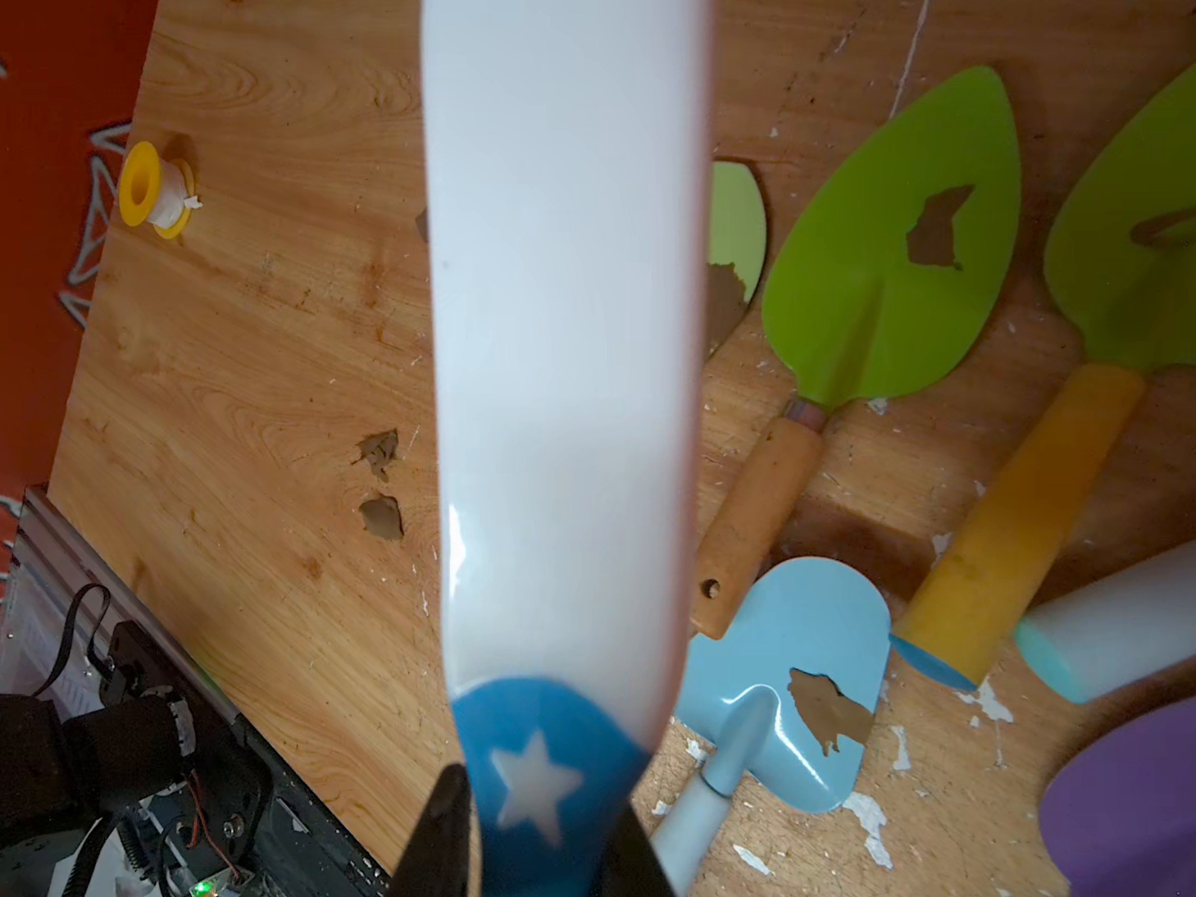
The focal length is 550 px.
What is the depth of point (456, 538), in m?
0.066
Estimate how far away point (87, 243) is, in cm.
51.4
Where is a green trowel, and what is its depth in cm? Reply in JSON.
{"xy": [887, 275], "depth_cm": 20.3}
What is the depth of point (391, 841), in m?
0.314
